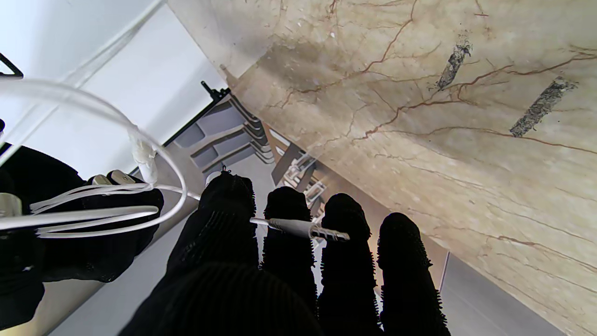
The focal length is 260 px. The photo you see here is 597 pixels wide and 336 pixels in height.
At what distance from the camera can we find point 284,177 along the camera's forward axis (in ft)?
2.315

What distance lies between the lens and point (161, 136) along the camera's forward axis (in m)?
1.526

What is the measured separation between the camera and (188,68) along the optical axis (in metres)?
1.407

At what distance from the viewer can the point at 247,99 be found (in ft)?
2.496

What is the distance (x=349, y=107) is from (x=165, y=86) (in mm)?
1395

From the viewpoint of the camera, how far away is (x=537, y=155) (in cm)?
16.3

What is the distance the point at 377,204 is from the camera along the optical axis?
515 mm

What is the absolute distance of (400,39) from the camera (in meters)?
0.181

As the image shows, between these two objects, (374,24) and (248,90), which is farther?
(248,90)

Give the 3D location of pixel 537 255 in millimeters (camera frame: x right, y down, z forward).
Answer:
(232, 73, 236)

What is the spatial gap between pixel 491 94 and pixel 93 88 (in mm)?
1604

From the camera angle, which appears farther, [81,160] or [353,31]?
[81,160]

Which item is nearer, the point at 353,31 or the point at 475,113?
the point at 475,113

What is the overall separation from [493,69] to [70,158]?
1.779 metres

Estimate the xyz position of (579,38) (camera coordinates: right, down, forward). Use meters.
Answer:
(0.125, -0.060, 0.107)

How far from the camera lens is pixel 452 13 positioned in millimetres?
140

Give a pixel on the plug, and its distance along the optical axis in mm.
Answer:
(302,229), 113 mm

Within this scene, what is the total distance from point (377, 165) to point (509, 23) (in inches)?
10.46
